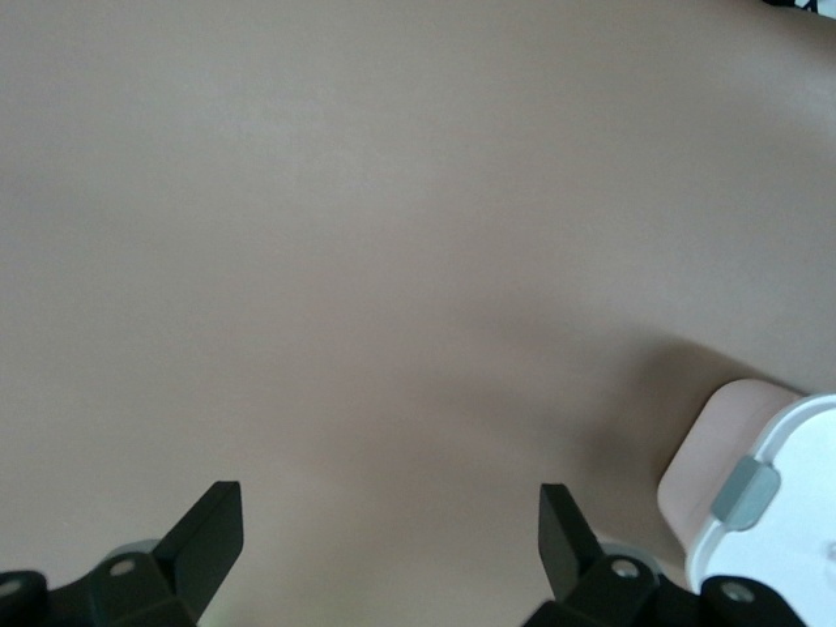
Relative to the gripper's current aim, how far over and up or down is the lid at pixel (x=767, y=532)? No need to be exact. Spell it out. right: three hundred twenty millimetres and down: one hundred fifty-four millimetres
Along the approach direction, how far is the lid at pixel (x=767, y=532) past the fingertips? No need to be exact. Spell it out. two hundred seventy-four millimetres
